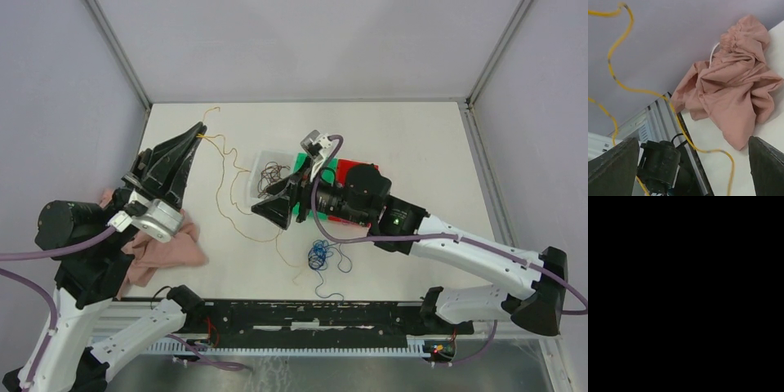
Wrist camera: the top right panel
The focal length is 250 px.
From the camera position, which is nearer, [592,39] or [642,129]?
[592,39]

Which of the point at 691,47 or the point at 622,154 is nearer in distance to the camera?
the point at 622,154

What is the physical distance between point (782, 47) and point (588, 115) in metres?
0.578

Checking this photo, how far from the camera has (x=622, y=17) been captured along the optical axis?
615mm

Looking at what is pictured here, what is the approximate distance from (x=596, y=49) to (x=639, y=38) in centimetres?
11.1

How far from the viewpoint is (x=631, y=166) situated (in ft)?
0.428

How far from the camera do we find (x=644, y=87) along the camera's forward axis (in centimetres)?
75.2

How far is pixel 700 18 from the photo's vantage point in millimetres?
671

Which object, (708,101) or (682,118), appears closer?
(708,101)

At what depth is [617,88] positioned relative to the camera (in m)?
0.730

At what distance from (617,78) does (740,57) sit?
0.342 meters

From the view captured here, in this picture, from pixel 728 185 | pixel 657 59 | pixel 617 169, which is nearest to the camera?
pixel 617 169

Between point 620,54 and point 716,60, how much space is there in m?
0.252

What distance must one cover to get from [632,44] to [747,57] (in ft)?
0.971

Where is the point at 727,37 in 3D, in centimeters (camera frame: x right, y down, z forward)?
(9.7, -14.1, 59.0)

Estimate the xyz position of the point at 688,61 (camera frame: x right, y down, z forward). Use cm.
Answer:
(0.7, -10.6, 73.8)

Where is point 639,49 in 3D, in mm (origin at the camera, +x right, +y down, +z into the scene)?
(-123, -129, 677)

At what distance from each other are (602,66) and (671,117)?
0.752 feet

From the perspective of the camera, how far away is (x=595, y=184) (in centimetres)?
8.5

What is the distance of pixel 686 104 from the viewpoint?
63.5 cm

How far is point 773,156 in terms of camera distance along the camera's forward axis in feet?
0.343

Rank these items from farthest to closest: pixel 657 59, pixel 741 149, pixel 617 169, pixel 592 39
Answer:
pixel 657 59 > pixel 592 39 > pixel 741 149 > pixel 617 169

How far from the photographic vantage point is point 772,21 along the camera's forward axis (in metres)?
0.734
